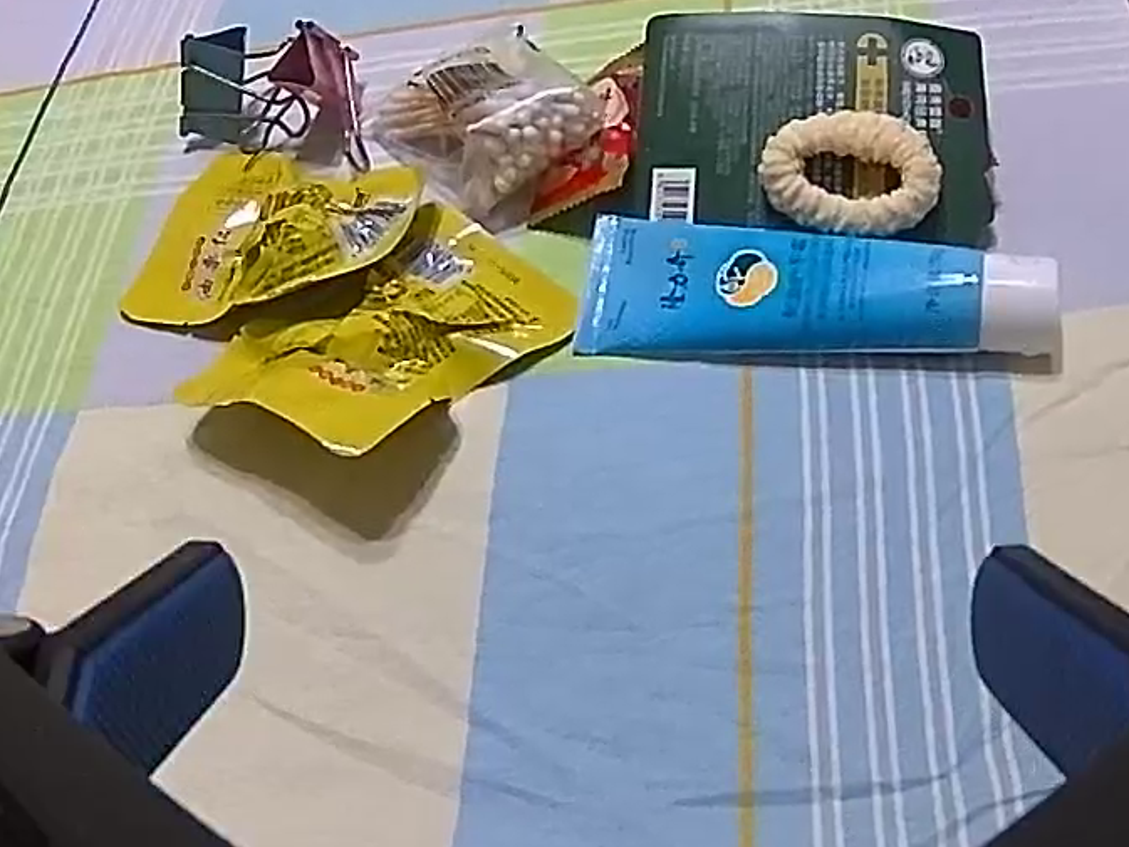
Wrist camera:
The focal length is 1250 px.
Query: From the camera's point of view, which is nearer: the green card at 806,91 or the desk at 331,633?
Result: the desk
Query: The blue tube at 806,290 — how wide is it in reality in mm?
Result: 36 mm
Query: What's the camera's distance to the yellow packets at 371,312 in mm?
Result: 364 mm
Query: Measure longest side of the blue tube at 806,290. (Unit: mm)
Result: 141 mm
Query: From this vantage point, how far off is the blue tube at 806,290 in mm?
Result: 353 mm
